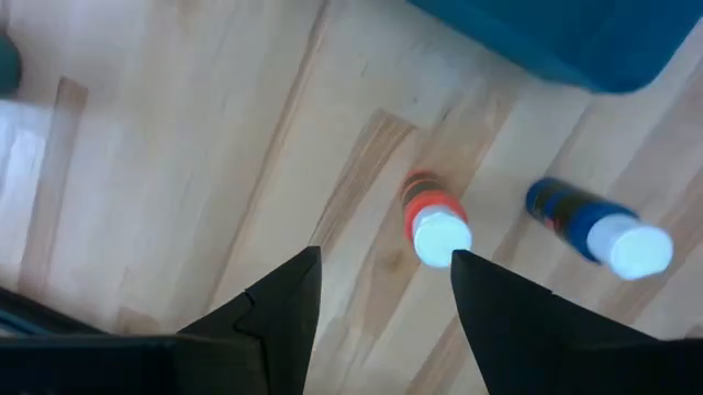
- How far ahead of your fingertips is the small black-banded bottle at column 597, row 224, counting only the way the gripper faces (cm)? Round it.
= 7
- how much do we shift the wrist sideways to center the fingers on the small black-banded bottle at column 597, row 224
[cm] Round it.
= right 11
